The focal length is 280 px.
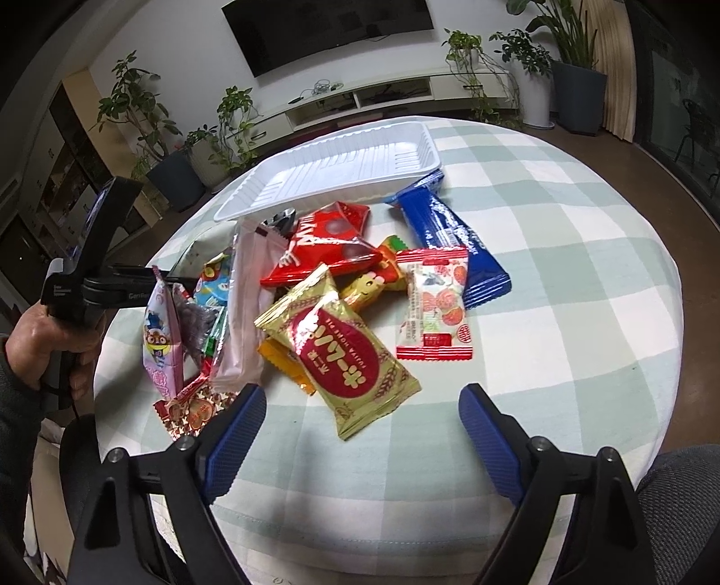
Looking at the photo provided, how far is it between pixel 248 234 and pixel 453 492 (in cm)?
18.8

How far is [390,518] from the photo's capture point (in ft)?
0.347

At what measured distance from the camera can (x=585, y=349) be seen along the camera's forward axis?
0.403 feet

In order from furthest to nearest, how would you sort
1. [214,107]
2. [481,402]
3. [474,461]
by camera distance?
[214,107] > [474,461] > [481,402]

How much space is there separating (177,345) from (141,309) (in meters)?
0.217

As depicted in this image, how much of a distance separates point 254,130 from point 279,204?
1.843 m

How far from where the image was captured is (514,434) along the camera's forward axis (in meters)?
0.071

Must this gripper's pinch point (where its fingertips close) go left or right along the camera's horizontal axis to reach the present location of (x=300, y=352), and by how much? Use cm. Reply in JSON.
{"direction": "left", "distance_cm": 3.0}

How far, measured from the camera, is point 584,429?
0.324 feet

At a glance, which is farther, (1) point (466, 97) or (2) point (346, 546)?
(1) point (466, 97)

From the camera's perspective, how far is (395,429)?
0.135m

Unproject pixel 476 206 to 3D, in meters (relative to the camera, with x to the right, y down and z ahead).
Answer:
(0.104, -0.095, 0.220)

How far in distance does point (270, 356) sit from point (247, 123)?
202.4 cm

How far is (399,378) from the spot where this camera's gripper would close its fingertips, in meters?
0.020

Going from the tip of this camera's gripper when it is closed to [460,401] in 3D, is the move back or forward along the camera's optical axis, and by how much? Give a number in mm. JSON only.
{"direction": "back", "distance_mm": 19}

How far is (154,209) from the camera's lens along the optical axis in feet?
6.883

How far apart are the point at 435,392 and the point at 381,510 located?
0.069m

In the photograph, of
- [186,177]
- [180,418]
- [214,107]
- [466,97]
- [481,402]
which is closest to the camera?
[481,402]

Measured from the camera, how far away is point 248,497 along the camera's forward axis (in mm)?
125

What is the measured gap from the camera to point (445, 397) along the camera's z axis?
138mm

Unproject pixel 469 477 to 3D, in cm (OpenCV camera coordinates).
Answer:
(5.2, 8.0, 10.8)

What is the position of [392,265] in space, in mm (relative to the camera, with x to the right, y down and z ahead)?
(20, -30, 174)

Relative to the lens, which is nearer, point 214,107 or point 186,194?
point 214,107

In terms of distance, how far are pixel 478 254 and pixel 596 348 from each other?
0.326 feet

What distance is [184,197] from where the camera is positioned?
185.9cm

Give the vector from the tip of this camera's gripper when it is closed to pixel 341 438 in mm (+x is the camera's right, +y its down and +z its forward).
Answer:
(-11, 30, 5)

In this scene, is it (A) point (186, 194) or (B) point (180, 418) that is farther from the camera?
(A) point (186, 194)
